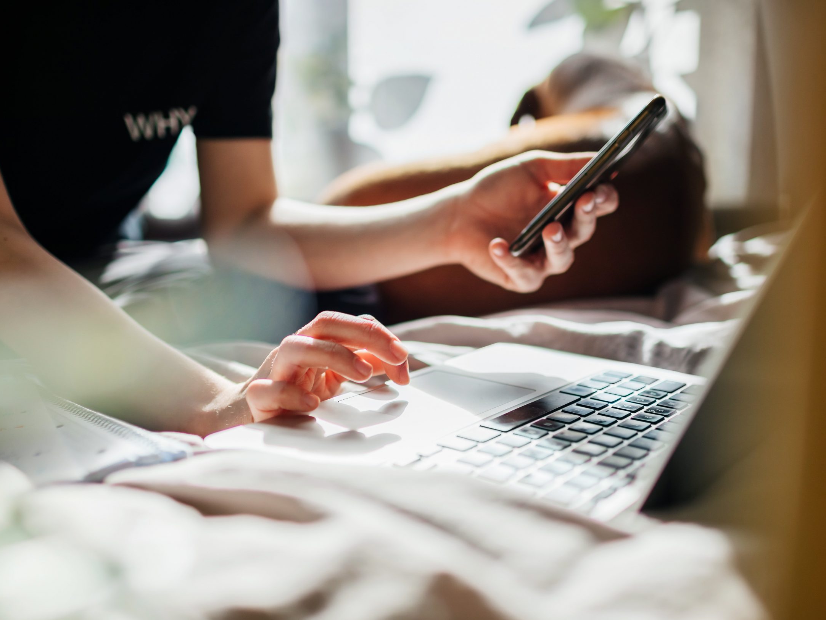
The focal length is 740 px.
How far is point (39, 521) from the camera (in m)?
0.328
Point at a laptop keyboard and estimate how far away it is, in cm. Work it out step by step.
Pixel: (569, 439)
Edges: (399, 465), (695, 397)
Size in pixels = sqrt((695 - 399)^2 + (465 - 397)^2) = 304 px
Actual size ≈ 17.1 cm
Depth = focal length * actual size / size in pixels = 740 * 17.1 / 304 = 41.6 cm
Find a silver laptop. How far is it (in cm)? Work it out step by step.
Pixel: (522, 425)
Edges: (206, 441), (717, 417)
Size in pixels = sqrt((717 - 206)^2 + (441 - 417)^2) = 512 px
Actual size ≈ 30.1 cm
Depth = focal length * actual size / size in pixels = 740 * 30.1 / 512 = 43.5 cm
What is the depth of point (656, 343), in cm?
63.1
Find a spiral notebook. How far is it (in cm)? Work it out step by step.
Pixel: (107, 439)
Edges: (48, 412), (183, 457)
Size in pixels = sqrt((183 - 48)^2 + (457 - 412)^2) = 142 px
Actual size ≈ 8.0 cm
Depth = focal length * actual size / size in pixels = 740 * 8.0 / 142 = 41.7 cm
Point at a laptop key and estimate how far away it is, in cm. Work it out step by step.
Pixel: (529, 412)
Edges: (485, 427), (574, 396)
Size in pixels = sqrt((574 - 485)^2 + (427 - 396)^2) = 94 px
Actual size ≈ 5.8 cm
Depth = focal length * actual size / size in pixels = 740 * 5.8 / 94 = 45.7 cm
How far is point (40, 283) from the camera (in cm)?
56.5
